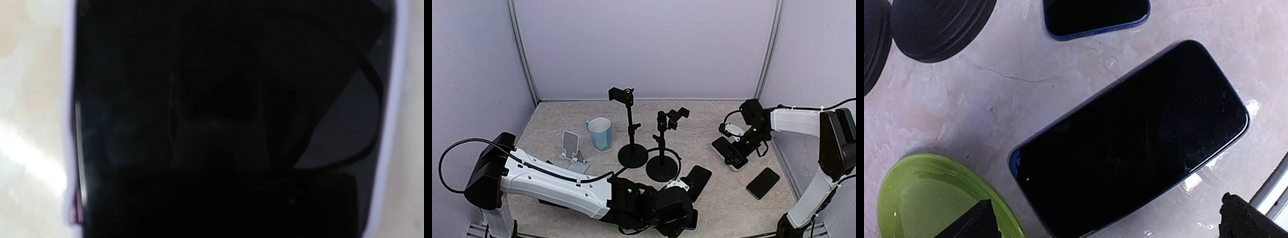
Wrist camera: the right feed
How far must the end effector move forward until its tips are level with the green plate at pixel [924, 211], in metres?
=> 0.04
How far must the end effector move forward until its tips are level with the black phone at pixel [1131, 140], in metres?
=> 0.06
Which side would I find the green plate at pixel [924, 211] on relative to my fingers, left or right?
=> left
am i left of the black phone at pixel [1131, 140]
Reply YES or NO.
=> YES.
